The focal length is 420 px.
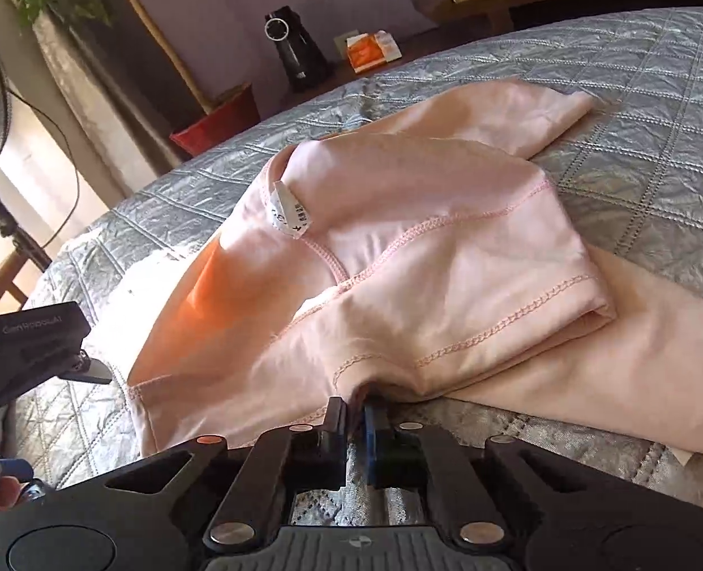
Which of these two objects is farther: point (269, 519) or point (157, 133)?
point (157, 133)

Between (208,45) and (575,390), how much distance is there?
1450 mm

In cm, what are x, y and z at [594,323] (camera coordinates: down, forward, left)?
(1.2, 12.6, -8.2)

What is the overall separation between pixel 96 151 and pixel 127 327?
3.383 ft

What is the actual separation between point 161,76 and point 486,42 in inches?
45.81

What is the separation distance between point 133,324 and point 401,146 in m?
0.252

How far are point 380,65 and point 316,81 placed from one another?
0.649 feet

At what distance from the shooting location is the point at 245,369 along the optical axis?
0.180 m

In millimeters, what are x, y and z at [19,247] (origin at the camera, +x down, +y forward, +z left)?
(-122, 895, 911)

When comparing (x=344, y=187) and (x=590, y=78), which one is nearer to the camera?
(x=344, y=187)

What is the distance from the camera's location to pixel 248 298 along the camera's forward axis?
19.7 centimetres

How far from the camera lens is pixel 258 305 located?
0.195 meters

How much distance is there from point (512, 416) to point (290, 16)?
45.35 inches

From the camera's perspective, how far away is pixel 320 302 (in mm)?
178

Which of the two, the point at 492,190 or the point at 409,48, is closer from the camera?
the point at 492,190

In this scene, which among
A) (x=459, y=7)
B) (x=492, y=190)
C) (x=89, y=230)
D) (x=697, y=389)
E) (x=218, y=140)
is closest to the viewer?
(x=697, y=389)

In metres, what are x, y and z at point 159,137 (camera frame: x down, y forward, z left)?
(-0.437, 1.095, 0.558)

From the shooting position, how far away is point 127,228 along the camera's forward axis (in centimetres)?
50.1

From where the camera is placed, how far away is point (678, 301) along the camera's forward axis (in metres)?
0.128

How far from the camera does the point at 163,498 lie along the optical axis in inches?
2.38

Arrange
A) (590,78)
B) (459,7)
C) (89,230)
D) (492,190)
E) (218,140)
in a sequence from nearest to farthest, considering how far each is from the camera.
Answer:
(492,190), (590,78), (89,230), (459,7), (218,140)

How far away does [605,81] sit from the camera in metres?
0.277

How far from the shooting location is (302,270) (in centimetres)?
19.2
